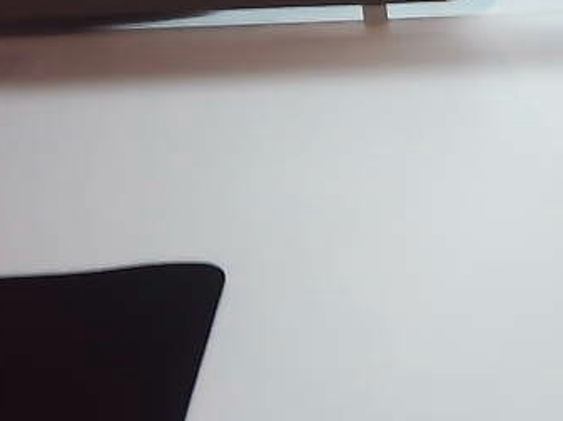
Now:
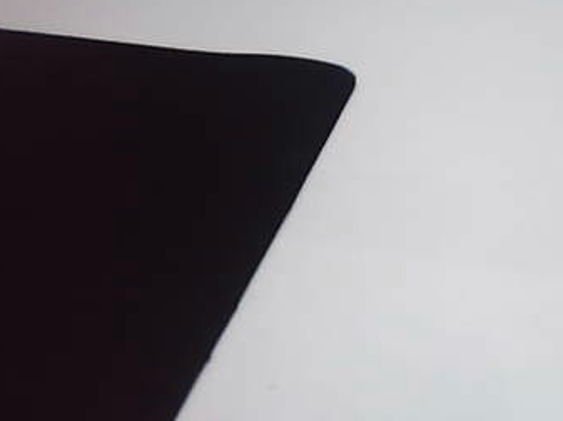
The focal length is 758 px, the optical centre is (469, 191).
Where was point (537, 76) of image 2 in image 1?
[387, 235]
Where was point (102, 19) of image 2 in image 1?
out of view
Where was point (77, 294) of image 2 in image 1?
out of view
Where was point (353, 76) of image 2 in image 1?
[221, 271]
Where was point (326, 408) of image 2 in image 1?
out of view
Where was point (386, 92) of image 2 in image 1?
[256, 280]
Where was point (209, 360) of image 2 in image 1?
out of view
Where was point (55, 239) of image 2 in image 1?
out of view
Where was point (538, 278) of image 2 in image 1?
out of view
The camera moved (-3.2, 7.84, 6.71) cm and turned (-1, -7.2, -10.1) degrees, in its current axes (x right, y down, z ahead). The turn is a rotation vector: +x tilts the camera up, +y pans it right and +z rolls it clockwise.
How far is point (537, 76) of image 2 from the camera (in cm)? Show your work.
Same point in image 1: (387, 235)
Lens distortion: small
Without the rotation = (387, 235) rotated by (1, 7.2, 10.1) degrees = (477, 215)
Shift in y = 215 - 76 = 139 px
Pixels from centre = 215 - 191 = 24 px
Depth = (focal length · move down - pixels from centre · move ahead) / shift = (758 · 7.84 - 24 · 6.71) / 139 = (5942.72 - 161.04) / 139 = 5781.68 / 139 = 41.6 cm
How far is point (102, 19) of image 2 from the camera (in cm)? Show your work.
Same point in image 1: out of view, so can't triangulate
Depth ≈ 44.7 cm
